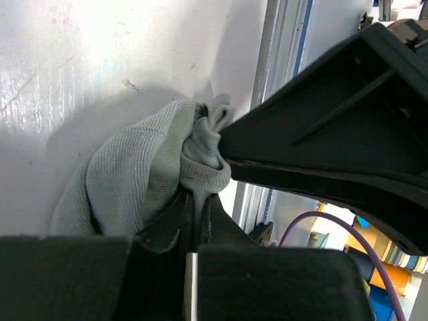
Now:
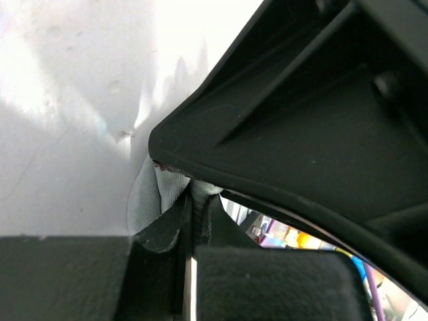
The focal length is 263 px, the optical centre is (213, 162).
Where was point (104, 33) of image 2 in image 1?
out of view
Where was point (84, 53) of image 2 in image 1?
out of view
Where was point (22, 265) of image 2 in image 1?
on the gripper
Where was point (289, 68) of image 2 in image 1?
moved
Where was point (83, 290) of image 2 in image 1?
on the gripper
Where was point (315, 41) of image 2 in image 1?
moved
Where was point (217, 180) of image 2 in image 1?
moved
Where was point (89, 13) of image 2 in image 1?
out of view
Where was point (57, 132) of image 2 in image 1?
[61, 55]
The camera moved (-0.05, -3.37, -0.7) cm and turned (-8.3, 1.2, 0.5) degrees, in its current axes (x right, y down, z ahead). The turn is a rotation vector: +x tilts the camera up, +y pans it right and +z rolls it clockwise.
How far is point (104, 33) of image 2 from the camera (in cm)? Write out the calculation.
In image 1: out of view, so can't triangulate
Depth by eye ~ 8.1 cm
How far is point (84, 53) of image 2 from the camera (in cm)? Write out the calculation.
In image 1: out of view, so can't triangulate
Depth by eye ~ 7.8 cm
